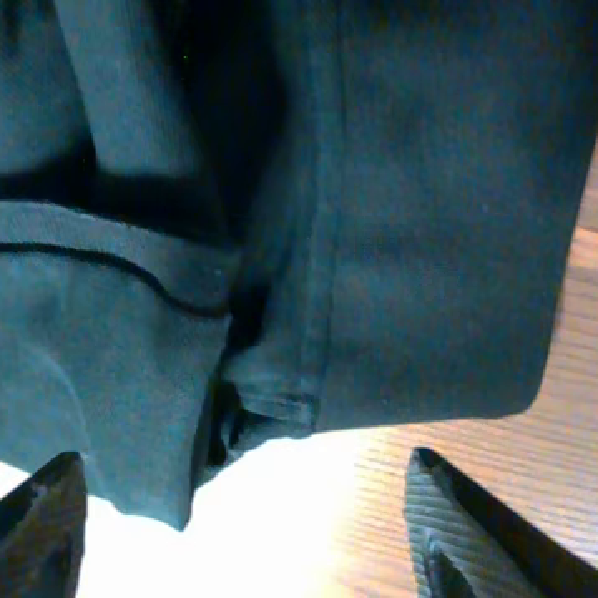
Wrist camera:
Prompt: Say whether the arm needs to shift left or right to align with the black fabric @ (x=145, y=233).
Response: left

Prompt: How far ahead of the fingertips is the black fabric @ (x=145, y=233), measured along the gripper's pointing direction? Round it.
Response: roughly 6 cm

